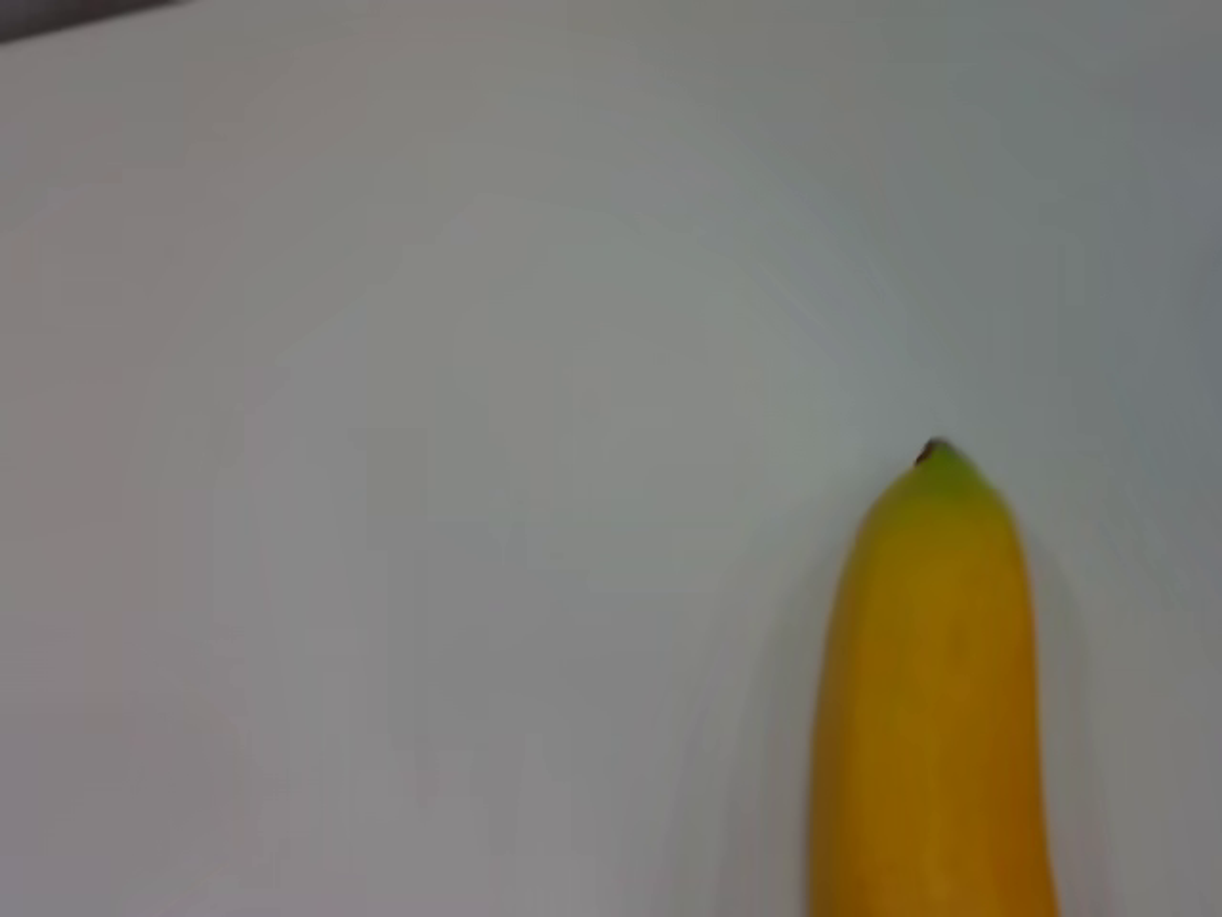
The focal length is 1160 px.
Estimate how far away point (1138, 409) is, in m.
0.266
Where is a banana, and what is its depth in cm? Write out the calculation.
Location: (927, 793)
Edge pixels: (821, 678), (1035, 678)
Apparent size = 1035 - 821 = 214 px
Actual size: about 3.5 cm
Distance from the camera = focal length * actual size / apparent size = 1160 * 3.5 / 214 = 19.0 cm
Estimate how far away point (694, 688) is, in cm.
23.0
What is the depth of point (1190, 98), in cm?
33.8
